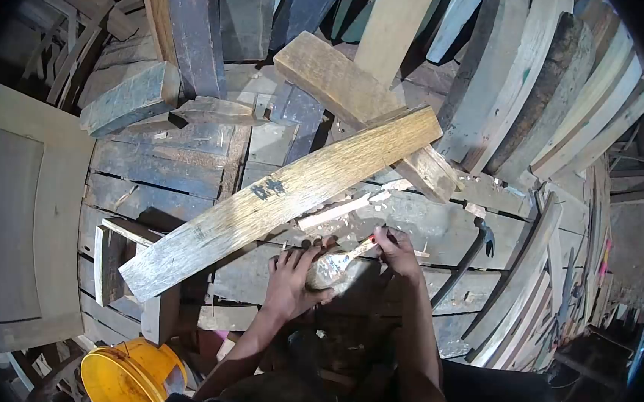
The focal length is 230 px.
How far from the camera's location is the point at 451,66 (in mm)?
579

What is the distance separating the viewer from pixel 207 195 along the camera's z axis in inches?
20.22

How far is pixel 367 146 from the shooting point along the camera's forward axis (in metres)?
0.41

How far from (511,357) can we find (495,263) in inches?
20.97

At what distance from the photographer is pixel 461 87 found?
16.17 inches

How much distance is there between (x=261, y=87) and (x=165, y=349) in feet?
2.50

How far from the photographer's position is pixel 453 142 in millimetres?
468

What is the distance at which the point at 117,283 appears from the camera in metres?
0.41

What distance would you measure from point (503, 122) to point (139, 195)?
0.94 meters

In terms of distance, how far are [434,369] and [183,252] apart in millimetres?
495

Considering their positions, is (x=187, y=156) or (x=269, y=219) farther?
(x=187, y=156)

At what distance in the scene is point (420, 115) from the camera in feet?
1.43

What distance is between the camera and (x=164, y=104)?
1.319 ft

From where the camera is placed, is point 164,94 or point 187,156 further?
point 187,156

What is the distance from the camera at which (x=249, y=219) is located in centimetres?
37.3

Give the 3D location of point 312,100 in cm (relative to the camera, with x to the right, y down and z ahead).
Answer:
(-2.0, -22.6, 48.7)

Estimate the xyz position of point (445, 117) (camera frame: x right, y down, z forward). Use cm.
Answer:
(29.3, -20.1, 47.2)

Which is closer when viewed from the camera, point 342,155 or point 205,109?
point 342,155

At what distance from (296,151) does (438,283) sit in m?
0.51

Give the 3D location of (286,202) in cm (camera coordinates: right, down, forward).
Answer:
(-5.9, 0.3, 38.8)

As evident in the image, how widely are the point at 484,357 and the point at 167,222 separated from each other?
1105 millimetres
